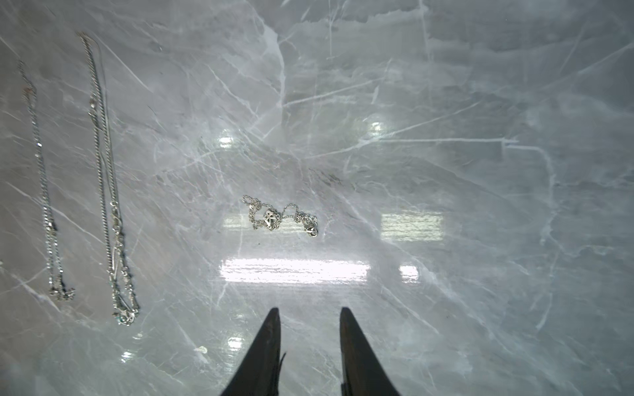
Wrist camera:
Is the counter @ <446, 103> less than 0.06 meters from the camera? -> no
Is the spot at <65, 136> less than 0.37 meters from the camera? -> yes
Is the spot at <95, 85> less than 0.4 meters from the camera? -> yes
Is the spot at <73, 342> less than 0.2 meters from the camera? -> no
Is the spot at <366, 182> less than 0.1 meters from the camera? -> no
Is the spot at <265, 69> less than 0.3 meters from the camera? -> yes
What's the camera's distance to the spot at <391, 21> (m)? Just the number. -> 0.146
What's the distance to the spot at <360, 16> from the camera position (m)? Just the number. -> 0.148
